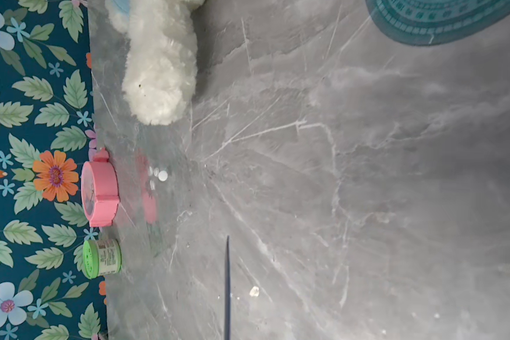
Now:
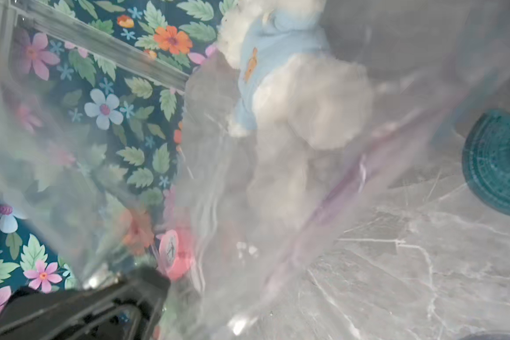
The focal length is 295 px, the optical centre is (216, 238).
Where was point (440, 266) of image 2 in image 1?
[343, 143]
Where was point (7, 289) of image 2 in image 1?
out of view
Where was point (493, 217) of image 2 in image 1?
[401, 56]
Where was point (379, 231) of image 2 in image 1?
[278, 115]
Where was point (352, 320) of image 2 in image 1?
[258, 234]
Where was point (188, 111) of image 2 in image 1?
[95, 25]
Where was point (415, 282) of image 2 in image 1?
[318, 172]
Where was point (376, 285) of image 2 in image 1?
[279, 185]
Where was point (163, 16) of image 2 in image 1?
out of view
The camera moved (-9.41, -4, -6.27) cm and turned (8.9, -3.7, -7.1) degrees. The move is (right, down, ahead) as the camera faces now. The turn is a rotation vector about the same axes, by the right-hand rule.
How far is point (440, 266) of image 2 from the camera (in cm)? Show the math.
In image 1: (343, 143)
Lens distortion: small, but non-square pixels can throw off triangulation
Estimated depth: about 25.8 cm
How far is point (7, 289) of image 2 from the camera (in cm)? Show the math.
In image 1: out of view, so can't triangulate
Estimated depth: about 61.3 cm
